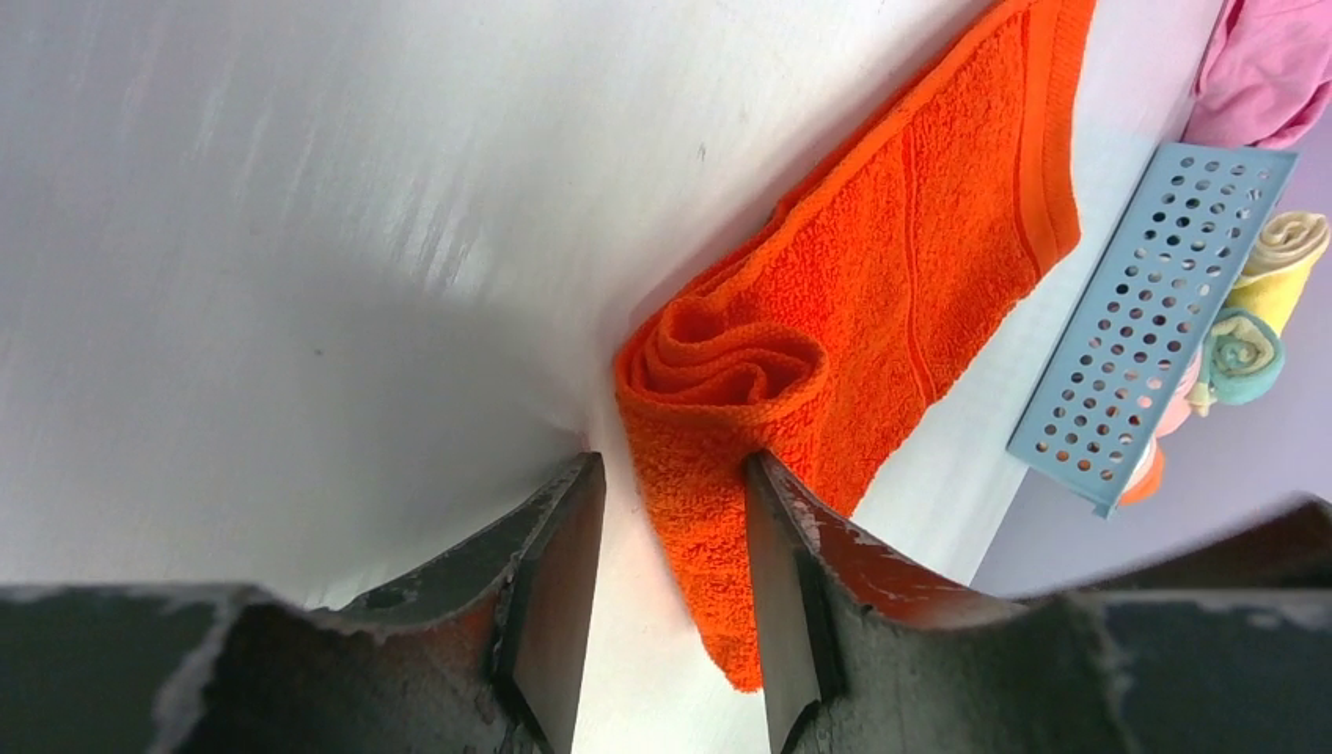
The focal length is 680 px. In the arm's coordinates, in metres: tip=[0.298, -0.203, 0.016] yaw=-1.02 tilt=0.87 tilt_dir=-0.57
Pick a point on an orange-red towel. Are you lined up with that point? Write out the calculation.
Orange-red towel: at (797, 357)
Spot straight below the gripper: (667, 463)
Error right in the image ≈ 0.024 m
Error up in the image ≈ 0.023 m
Image right, in the arm's axes = (cos(yaw), sin(yaw)) = (cos(-1.02), sin(-1.02)) = (0.523, -0.852)
Image up, in the arm's axes = (-sin(yaw), cos(yaw)) = (0.852, 0.523)
Move = error right · image right + error up · image up = 0.024 · (0.523, -0.852) + 0.023 · (0.852, 0.523) = (0.032, -0.008) m
New position = tip + move = (0.298, -0.203) + (0.032, -0.008) = (0.330, -0.211) m
Length of the move = √(0.032² + (-0.008)²) = 0.033 m
Lined up (within 0.02 m)? 0.033 ≥ 0.02, so no
